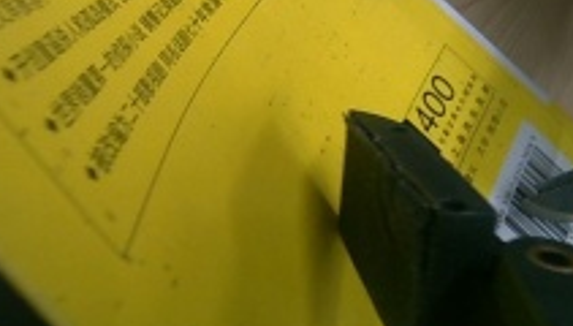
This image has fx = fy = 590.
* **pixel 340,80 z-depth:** 145 mm.
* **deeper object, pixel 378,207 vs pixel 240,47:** Pixel 240,47.
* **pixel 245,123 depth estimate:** 109 mm.
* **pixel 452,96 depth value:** 167 mm.
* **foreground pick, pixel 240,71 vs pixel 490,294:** Pixel 490,294.
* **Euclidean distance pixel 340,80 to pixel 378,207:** 64 mm.
